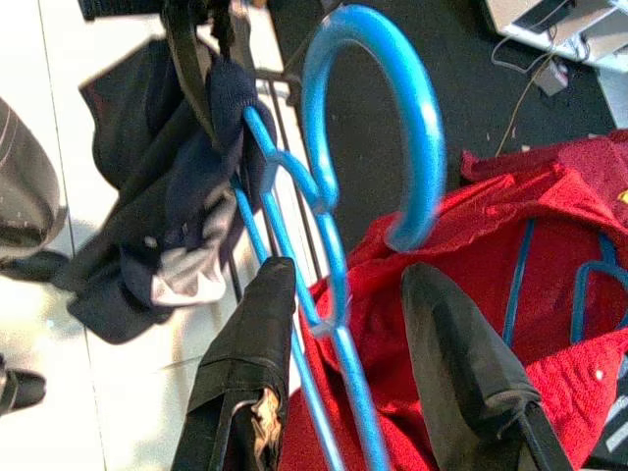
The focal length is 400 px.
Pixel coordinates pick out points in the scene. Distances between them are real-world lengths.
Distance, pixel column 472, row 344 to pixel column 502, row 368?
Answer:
0.006 m
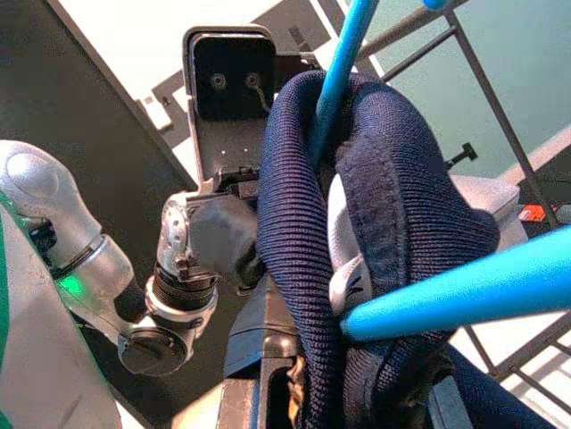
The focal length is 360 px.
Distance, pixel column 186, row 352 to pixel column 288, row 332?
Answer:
0.322 m
